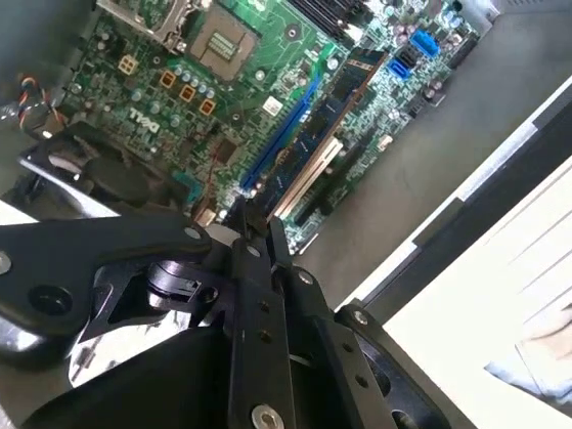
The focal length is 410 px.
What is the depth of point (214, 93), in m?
0.325
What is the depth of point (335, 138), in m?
0.330
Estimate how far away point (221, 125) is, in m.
0.338
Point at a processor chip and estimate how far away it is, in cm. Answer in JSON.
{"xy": [225, 41], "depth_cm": 30.7}
